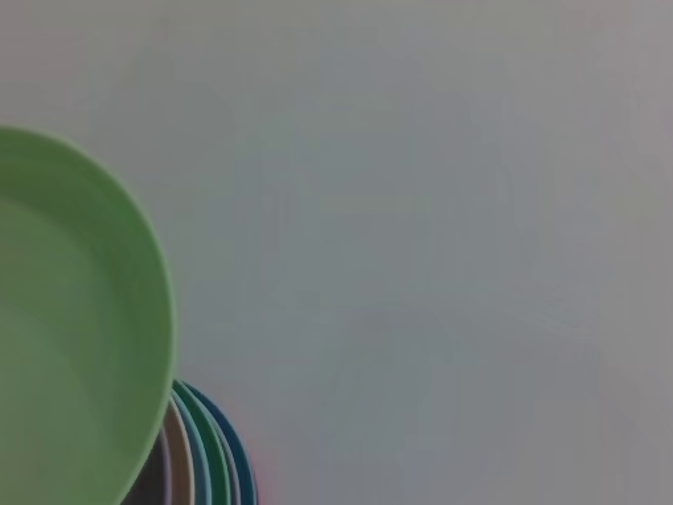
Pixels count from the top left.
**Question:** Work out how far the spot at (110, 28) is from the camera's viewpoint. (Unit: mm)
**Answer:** 676

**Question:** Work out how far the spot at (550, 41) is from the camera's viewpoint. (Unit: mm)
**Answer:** 612

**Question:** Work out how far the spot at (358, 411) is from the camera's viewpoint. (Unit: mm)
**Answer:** 545

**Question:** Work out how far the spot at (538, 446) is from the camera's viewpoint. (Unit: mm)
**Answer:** 521

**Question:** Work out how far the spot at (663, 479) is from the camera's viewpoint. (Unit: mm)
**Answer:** 505

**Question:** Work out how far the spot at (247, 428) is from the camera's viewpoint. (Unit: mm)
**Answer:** 552

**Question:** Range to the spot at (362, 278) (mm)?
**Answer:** 574

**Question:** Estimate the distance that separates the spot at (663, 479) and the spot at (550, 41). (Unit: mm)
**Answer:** 322

